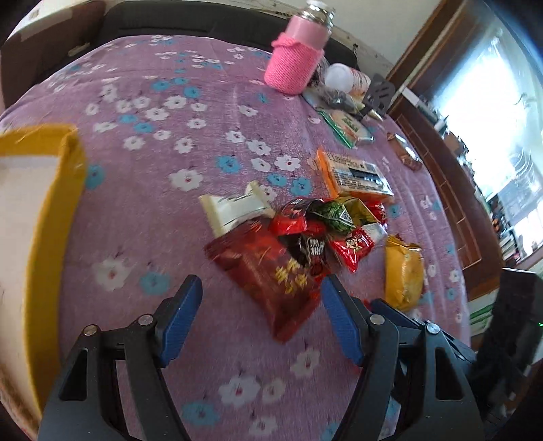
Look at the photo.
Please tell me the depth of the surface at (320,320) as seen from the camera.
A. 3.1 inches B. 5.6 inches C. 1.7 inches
B
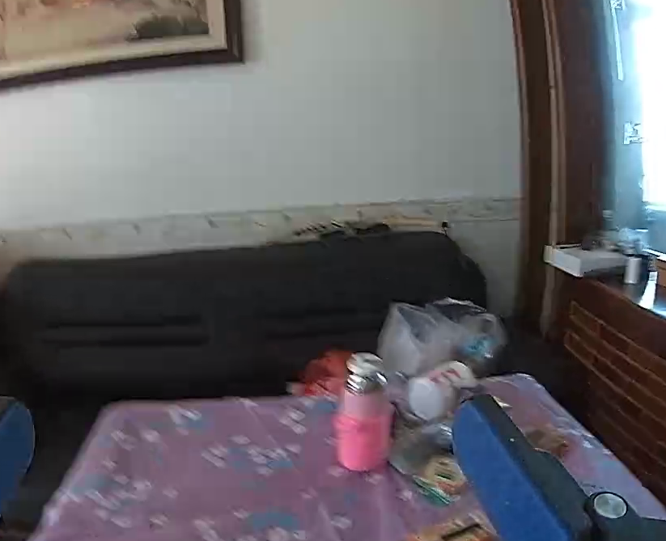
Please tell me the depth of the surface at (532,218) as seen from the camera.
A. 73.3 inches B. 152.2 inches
A
